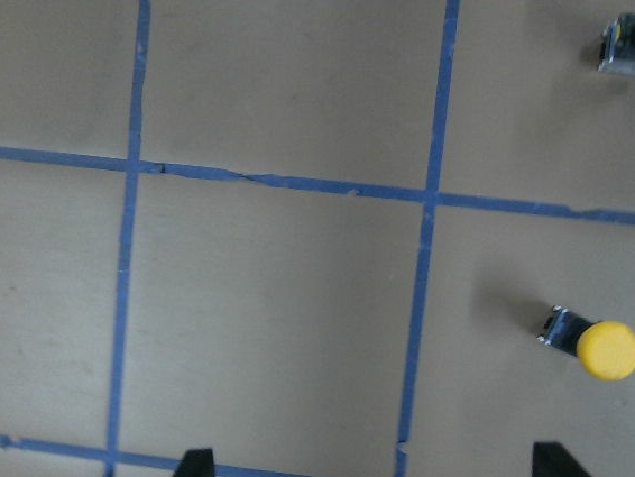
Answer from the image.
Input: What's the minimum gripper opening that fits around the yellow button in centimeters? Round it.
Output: Best guess: 4 centimetres.
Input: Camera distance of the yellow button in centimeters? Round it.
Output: Estimated at 33 centimetres.
